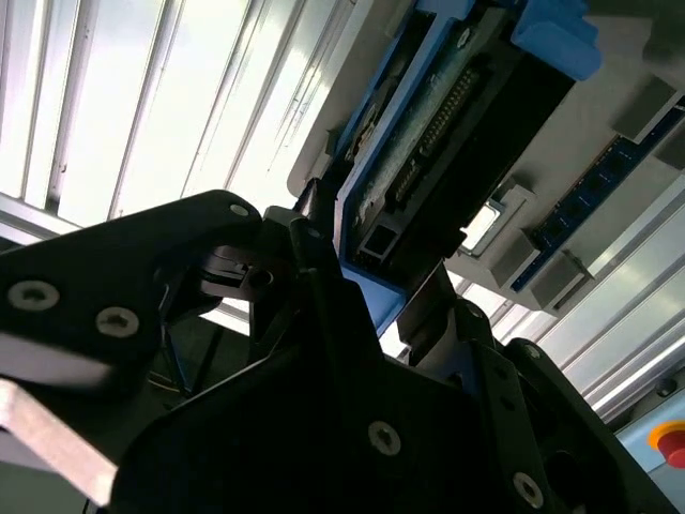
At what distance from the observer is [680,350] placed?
0.34m

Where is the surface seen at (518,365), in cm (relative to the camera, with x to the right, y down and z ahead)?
(4.6, 2.9, 10.9)

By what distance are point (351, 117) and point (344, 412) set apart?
0.634 feet

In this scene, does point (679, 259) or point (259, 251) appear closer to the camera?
point (259, 251)

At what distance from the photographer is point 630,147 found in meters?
0.23

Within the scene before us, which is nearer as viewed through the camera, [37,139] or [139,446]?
[139,446]

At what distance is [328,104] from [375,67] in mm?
32

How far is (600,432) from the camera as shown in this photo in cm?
9.1

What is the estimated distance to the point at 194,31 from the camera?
0.23m

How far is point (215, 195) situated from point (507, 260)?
22.0 cm

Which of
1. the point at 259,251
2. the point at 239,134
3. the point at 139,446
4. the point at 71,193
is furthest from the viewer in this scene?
the point at 71,193

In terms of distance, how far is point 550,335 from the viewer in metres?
0.33

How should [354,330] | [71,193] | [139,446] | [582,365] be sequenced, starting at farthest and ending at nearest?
[582,365]
[71,193]
[354,330]
[139,446]

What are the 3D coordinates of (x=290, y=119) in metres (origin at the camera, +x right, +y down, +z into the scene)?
(-0.030, -0.080, 0.251)

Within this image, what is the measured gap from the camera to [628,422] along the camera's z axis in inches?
13.86

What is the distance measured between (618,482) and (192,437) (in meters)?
0.08

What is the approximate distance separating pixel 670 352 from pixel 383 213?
1.162 ft

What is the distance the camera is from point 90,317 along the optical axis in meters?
0.06

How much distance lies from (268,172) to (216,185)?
3.6 centimetres

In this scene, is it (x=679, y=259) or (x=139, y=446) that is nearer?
(x=139, y=446)

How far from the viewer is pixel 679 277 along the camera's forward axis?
0.986 feet

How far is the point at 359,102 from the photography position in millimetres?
234

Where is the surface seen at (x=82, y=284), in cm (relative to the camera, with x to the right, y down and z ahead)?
(-4.1, 0.5, 6.7)
